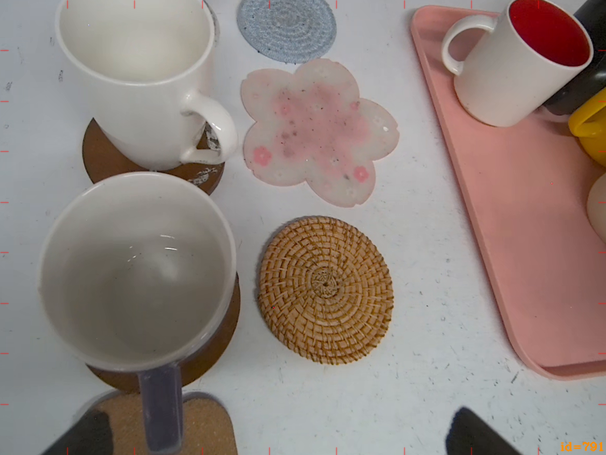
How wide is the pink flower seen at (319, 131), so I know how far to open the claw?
14.4 cm.
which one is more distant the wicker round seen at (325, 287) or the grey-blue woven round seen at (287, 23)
The grey-blue woven round.
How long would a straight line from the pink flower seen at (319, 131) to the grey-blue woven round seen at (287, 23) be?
12.7 cm.
